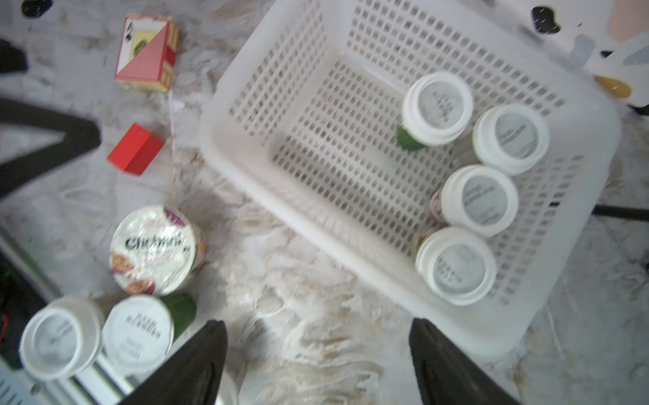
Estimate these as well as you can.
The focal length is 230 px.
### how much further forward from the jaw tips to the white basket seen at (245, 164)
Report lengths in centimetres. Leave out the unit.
15.4

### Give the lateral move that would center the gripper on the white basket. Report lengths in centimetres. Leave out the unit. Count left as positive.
7.5

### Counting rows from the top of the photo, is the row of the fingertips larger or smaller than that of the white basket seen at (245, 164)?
larger

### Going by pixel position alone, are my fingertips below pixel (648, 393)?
no

